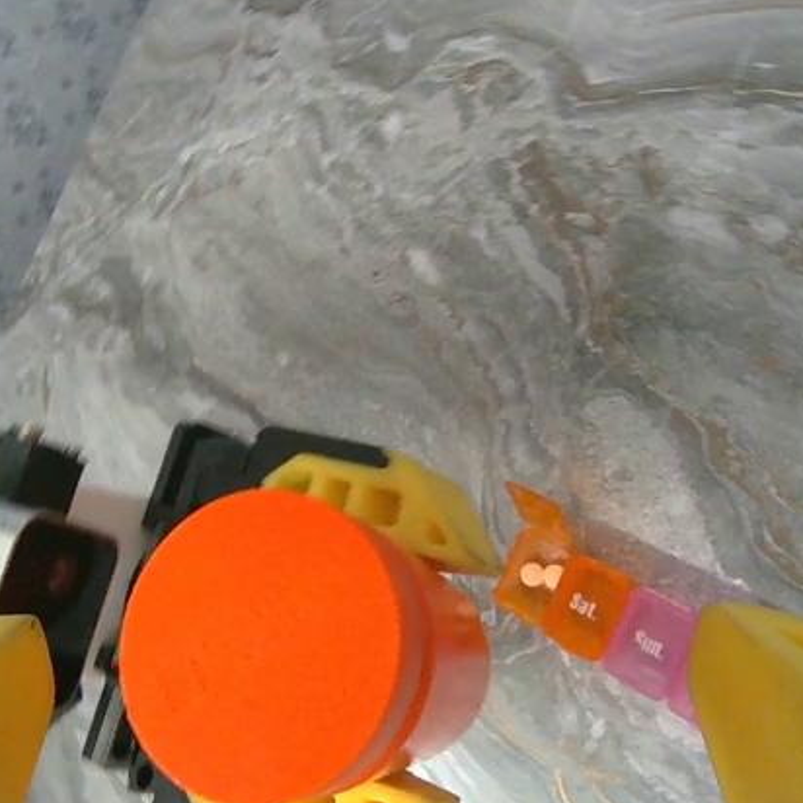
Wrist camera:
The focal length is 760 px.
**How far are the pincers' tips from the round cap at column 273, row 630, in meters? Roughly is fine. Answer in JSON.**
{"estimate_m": 0.03}

